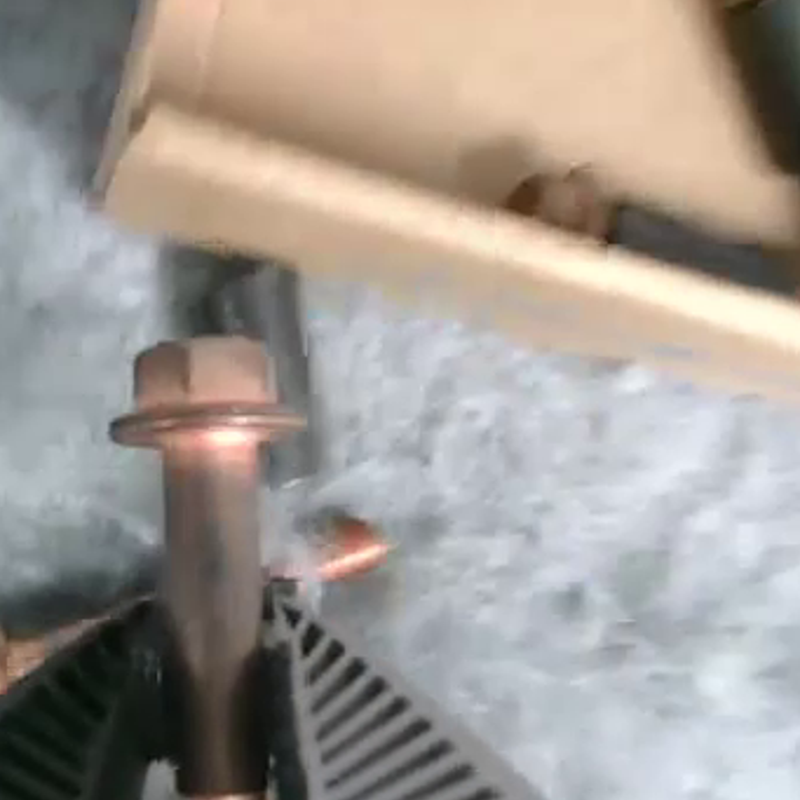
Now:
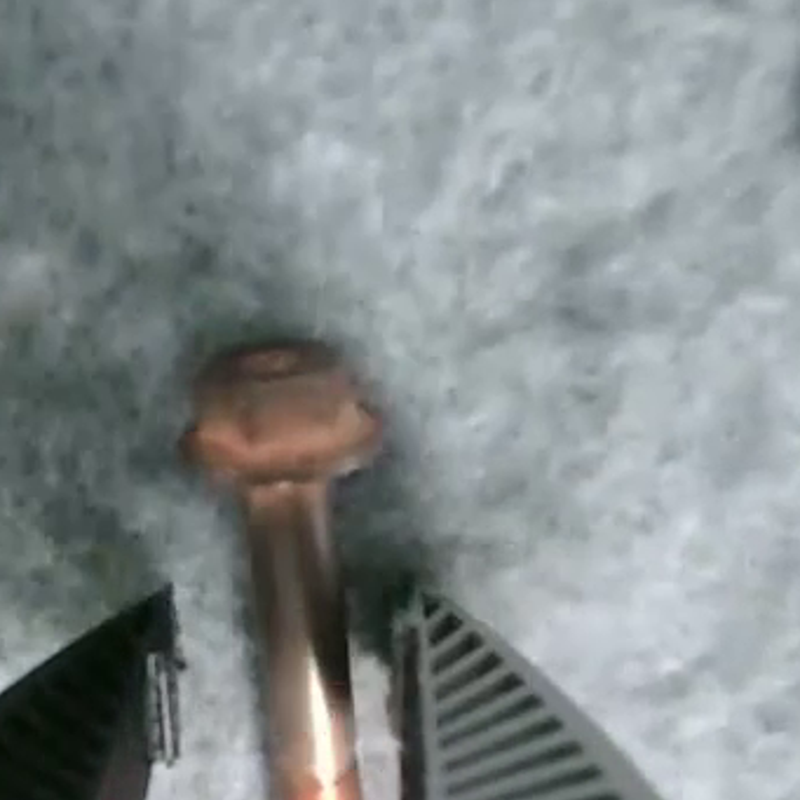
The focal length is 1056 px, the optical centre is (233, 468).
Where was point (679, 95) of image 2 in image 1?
out of view
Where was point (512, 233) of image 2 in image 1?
out of view
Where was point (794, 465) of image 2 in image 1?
out of view
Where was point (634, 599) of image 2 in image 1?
out of view
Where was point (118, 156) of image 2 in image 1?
out of view
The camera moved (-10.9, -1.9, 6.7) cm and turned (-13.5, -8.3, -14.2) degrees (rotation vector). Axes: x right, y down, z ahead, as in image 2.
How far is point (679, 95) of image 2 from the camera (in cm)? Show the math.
In image 1: out of view, so can't triangulate
Depth ≈ 10.4 cm
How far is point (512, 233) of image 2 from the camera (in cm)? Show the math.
In image 1: out of view, so can't triangulate
Depth ≈ 10.8 cm
